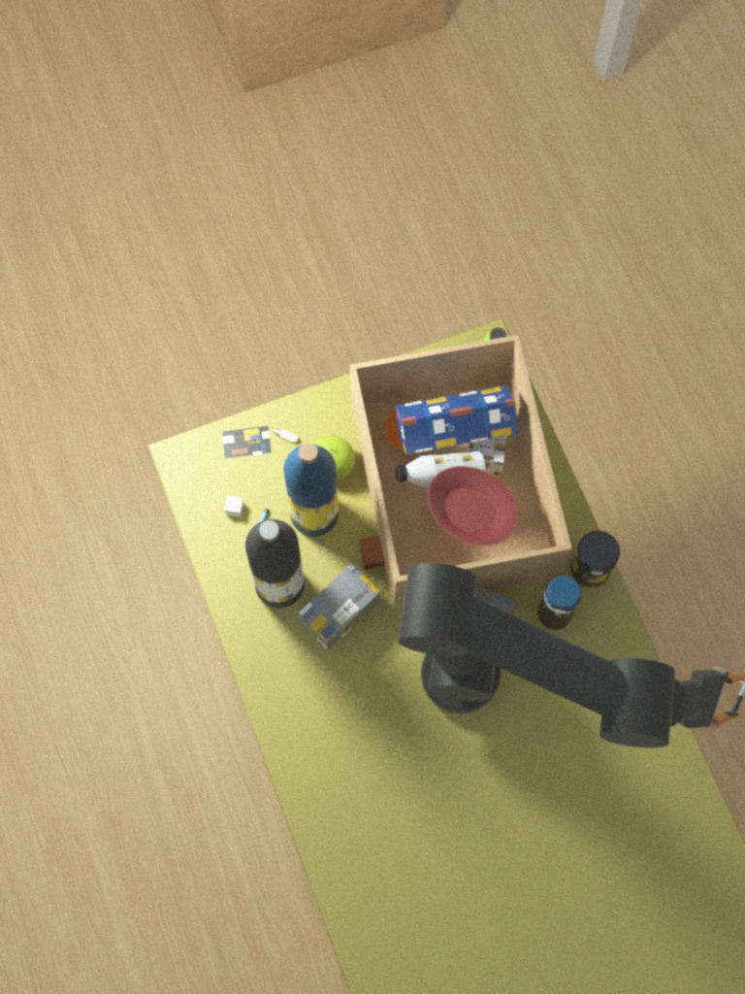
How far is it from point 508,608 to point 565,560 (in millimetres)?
126

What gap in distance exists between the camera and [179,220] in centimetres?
391.6

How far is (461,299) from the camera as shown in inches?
151.41

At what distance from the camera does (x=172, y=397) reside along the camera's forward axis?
3.76m

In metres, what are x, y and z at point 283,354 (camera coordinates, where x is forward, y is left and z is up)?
(3.794, 0.218, 0.349)

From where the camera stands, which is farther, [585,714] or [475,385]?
[475,385]

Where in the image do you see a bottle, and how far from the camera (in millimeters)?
(275,562), 2490 millimeters

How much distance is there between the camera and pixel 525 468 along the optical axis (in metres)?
2.81

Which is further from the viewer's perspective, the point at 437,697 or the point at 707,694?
the point at 437,697

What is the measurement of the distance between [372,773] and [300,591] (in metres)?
0.34

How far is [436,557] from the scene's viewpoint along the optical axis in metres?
2.75

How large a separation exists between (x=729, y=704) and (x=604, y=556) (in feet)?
3.39

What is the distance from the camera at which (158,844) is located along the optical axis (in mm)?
3403

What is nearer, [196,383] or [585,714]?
[585,714]

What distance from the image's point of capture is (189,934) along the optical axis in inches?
131.54

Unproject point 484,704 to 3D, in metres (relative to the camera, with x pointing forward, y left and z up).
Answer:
(2.641, -0.192, -0.354)

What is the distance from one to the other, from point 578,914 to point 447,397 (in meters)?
0.91

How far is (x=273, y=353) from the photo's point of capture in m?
3.79
